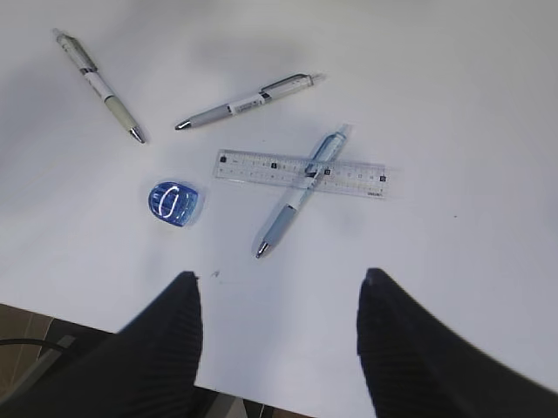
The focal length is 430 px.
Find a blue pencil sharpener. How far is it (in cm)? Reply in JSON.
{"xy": [176, 204], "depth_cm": 38.5}
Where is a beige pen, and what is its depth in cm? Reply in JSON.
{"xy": [98, 84], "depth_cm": 41.4}
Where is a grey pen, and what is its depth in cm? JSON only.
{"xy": [243, 102], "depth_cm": 40.4}
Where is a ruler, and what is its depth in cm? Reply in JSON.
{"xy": [302, 172], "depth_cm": 39.5}
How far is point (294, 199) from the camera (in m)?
0.389
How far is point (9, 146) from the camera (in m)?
0.420
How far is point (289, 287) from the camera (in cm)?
38.6
